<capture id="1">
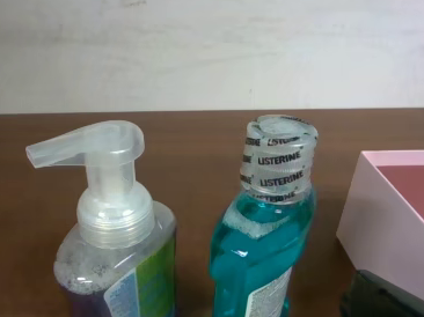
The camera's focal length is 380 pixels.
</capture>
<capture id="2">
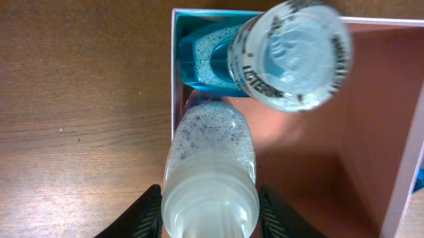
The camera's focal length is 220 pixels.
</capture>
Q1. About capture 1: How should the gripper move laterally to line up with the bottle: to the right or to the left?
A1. left

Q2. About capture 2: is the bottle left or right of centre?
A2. right

